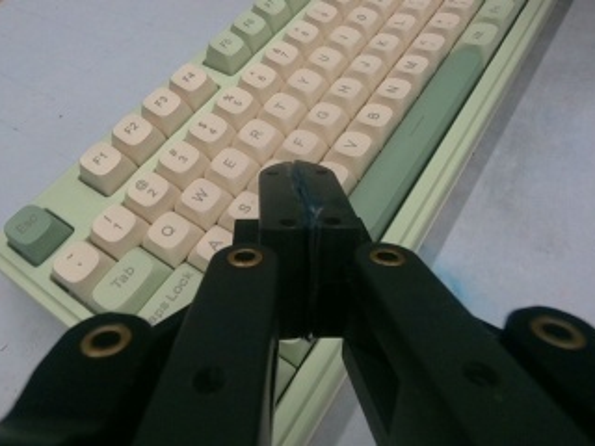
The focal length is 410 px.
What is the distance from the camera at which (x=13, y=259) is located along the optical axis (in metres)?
0.149

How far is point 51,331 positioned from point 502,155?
0.710ft

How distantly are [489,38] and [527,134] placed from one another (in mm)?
49

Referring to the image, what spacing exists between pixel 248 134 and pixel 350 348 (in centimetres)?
11.3

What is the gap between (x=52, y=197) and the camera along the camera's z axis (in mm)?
163

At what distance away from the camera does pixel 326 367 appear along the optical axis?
12.8cm

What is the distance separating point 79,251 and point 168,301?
4.0 cm

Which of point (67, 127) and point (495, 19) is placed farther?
point (67, 127)

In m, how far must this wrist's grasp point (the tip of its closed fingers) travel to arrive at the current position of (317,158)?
0.065

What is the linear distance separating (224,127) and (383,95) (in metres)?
0.071

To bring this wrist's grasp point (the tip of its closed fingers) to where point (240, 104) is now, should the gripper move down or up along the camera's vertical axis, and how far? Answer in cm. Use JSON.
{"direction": "up", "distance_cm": 4.8}

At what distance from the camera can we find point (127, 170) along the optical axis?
0.165m

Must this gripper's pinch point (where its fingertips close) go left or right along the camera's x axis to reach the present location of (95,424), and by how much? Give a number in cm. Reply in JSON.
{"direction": "left", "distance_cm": 2.2}

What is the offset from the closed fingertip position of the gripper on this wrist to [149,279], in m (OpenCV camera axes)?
(-0.050, 0.024, 0.031)

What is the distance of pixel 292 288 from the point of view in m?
0.087

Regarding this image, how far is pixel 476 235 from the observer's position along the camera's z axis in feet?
0.567

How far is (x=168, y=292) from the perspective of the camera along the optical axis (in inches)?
5.33

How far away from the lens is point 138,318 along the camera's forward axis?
0.065m

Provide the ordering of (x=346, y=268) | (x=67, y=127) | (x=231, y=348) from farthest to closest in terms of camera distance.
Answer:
(x=67, y=127)
(x=346, y=268)
(x=231, y=348)

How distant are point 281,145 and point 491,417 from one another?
13.5 centimetres

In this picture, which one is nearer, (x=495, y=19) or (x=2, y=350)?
(x=2, y=350)

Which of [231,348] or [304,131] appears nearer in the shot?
[231,348]

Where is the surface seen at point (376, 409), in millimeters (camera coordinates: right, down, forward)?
(14, 32, 71)

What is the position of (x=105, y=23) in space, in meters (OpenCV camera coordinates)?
(-0.144, -0.149, 0.291)

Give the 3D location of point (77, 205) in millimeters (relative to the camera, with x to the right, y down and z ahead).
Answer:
(-91, -7, 161)

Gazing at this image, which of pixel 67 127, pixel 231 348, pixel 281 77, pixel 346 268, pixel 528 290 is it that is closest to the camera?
pixel 231 348

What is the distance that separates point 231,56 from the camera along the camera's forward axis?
194mm
